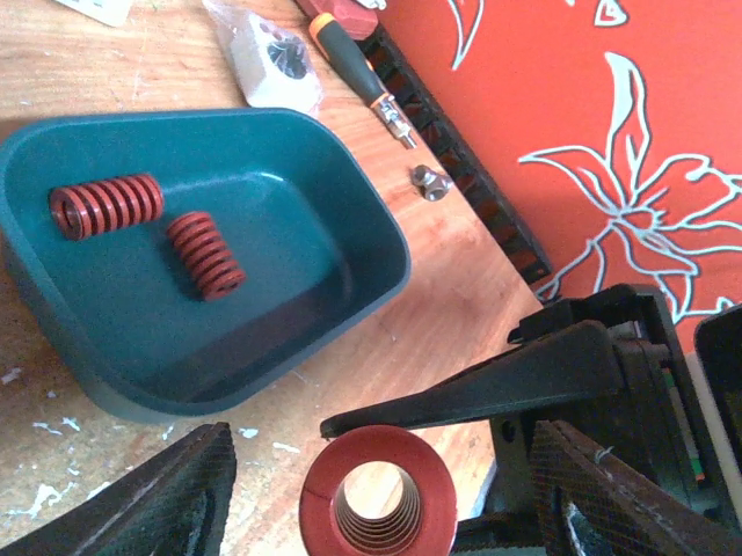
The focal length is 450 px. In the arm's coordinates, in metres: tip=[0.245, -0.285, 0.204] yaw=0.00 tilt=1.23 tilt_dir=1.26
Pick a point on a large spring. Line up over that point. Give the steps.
Large spring: pixel (371, 499)
Where the gripper would land: (382, 442)
Error right in the image: about 0.149 m (measured in the arm's xy plane; from this camera angle, the point appears left of the landing spot)
Error up in the image: about 0.043 m (measured in the arm's xy plane; from this camera angle, the point appears below the landing spot)
Image right, in the arm's axes = (cos(yaw), sin(yaw)) = (cos(0.00), sin(0.00)) = (1.000, 0.000)
Image up, in the arm's axes = (-sin(yaw), cos(yaw)) = (0.000, 1.000)
Move = error right * image right + error up * image up = 0.149 * (1.000, 0.000) + 0.043 * (0.000, 1.000) = (0.149, 0.043) m
New position = tip + move = (0.245, -0.285) + (0.149, 0.043) = (0.394, -0.242) m
Distance to move = sqrt(0.149^2 + 0.043^2) = 0.155 m
Lined up already (within 0.02 m)? 0.155 >= 0.02, so no
